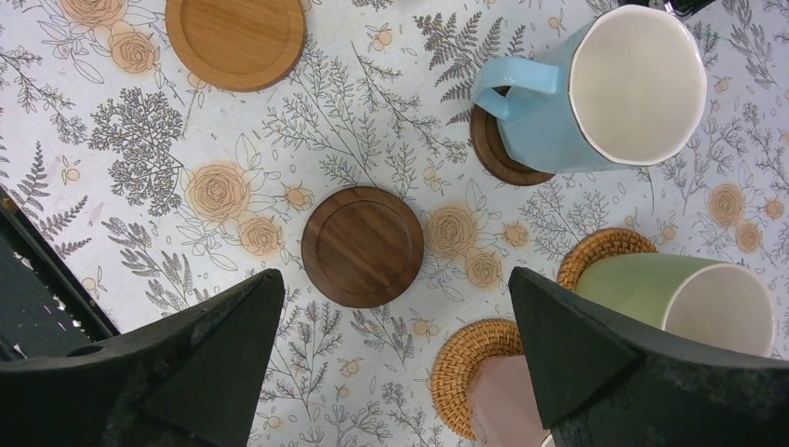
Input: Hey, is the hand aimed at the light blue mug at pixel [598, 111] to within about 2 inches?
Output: No
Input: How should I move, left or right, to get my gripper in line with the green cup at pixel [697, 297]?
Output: Right
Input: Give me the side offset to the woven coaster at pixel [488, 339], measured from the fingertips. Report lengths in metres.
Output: 0.073 metres right
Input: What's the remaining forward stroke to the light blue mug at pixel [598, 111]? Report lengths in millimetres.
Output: 147 millimetres
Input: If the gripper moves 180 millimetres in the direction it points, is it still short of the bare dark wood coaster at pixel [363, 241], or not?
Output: No
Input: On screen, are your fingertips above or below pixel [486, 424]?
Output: Above
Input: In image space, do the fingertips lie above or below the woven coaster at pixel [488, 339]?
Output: Above
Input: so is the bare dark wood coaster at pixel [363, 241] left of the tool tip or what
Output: Yes
